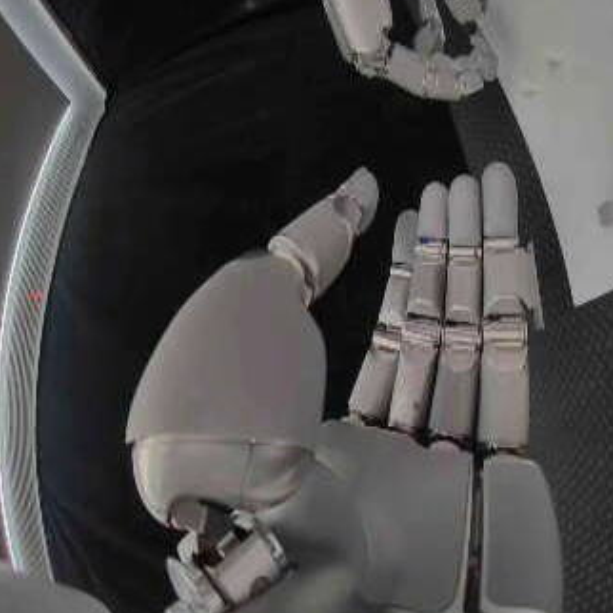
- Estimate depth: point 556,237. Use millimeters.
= 155
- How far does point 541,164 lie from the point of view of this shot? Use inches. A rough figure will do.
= 6
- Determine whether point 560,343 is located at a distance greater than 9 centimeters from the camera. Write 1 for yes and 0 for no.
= 1
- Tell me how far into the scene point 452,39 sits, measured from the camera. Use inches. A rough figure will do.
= 11
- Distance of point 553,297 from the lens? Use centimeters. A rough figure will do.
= 17
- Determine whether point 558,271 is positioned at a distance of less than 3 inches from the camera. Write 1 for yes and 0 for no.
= 0
